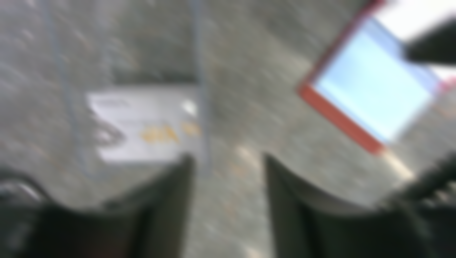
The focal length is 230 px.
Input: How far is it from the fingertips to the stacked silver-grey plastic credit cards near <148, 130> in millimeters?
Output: 72
